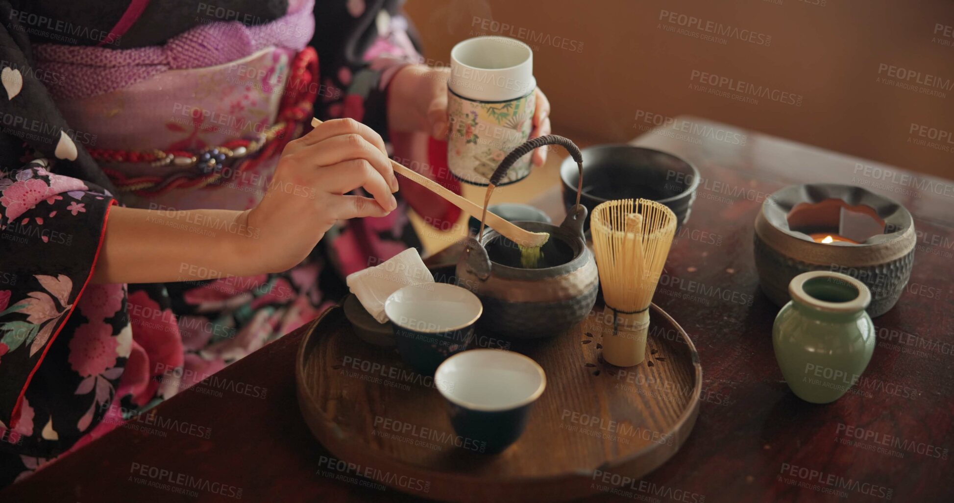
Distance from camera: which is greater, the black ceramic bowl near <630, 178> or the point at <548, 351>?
Given the black ceramic bowl near <630, 178> and the point at <548, 351>, the farther one from the lens is the black ceramic bowl near <630, 178>.

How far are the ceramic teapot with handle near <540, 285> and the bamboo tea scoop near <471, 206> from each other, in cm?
distance from the ceramic teapot with handle near <540, 285> to the bamboo tea scoop near <471, 206> is roughly 9.0 centimetres

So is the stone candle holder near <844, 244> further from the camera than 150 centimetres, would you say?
no

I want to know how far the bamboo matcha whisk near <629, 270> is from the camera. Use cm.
Measured from the camera, the bamboo matcha whisk near <629, 270> is 66.4 centimetres away.

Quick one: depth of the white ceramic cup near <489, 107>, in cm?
The white ceramic cup near <489, 107> has a depth from the camera of 75.1 centimetres.

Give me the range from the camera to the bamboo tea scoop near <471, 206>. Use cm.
The range from the camera to the bamboo tea scoop near <471, 206> is 72.7 centimetres.

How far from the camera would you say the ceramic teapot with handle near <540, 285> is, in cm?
The range from the camera to the ceramic teapot with handle near <540, 285> is 66.9 centimetres.

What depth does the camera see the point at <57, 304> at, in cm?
The scene depth at the point at <57, 304> is 68.7 centimetres.

